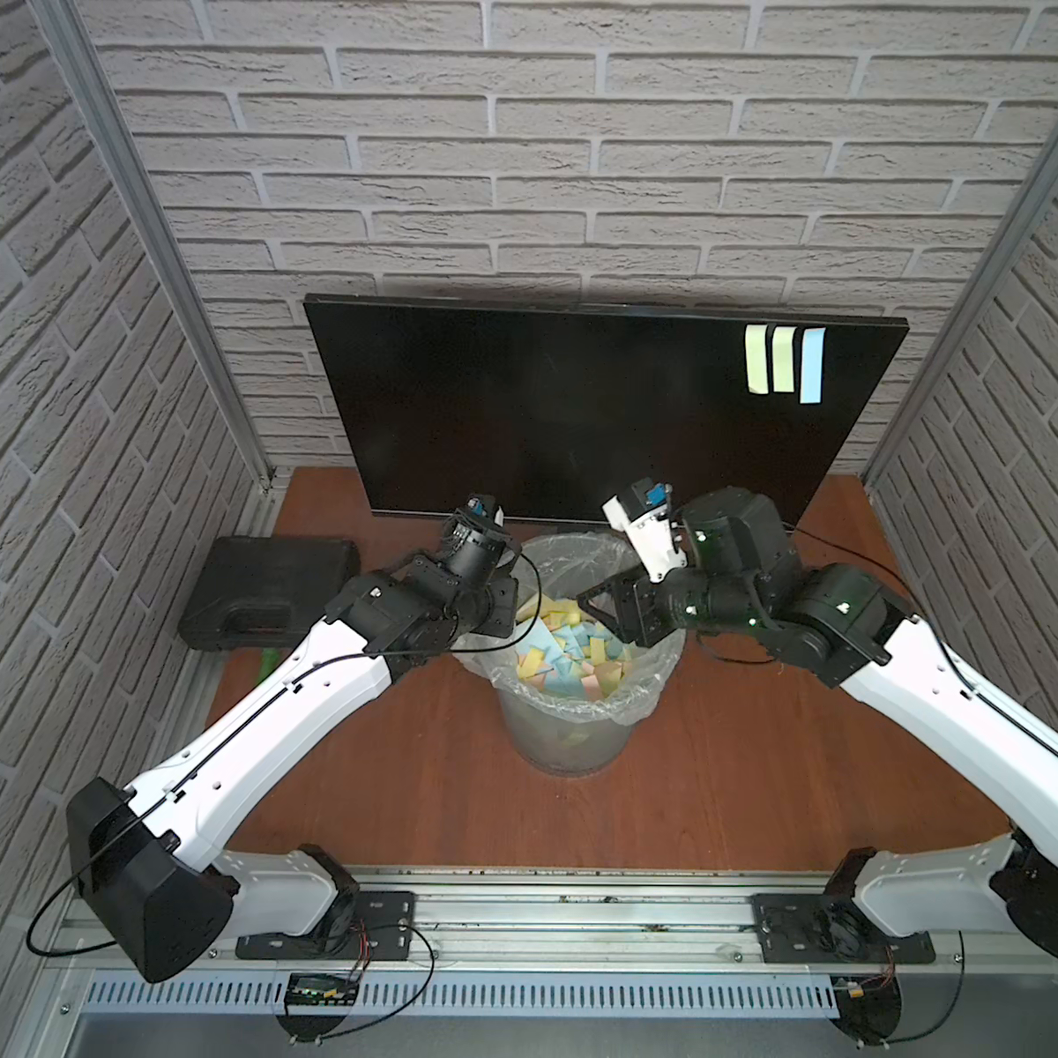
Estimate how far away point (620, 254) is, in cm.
93.1
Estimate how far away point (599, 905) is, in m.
0.784
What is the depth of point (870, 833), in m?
0.830
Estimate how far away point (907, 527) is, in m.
1.158
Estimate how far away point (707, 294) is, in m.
0.978
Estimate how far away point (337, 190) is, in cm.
86.3
